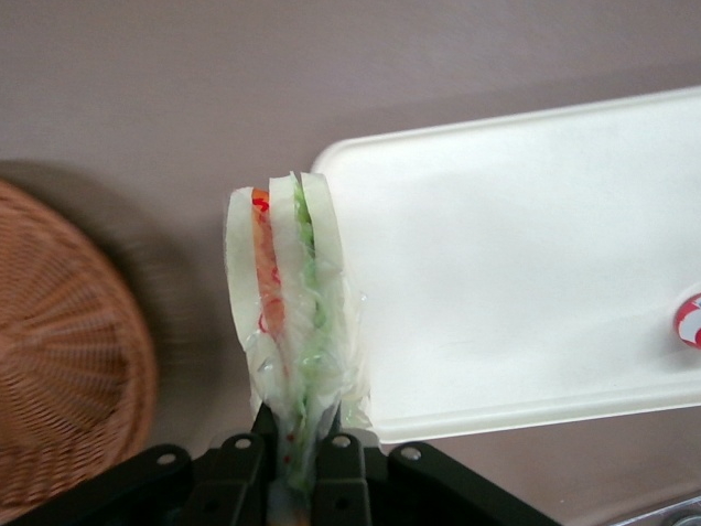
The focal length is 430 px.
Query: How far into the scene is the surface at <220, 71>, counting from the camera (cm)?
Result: 30.9cm
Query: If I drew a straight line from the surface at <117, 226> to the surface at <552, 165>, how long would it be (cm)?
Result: 34.3cm
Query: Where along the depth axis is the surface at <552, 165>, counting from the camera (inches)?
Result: 12.7in
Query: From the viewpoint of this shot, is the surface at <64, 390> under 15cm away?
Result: no
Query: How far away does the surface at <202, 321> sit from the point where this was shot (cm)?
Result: 36.3cm
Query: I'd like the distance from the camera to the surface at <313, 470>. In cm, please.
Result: 12.3cm
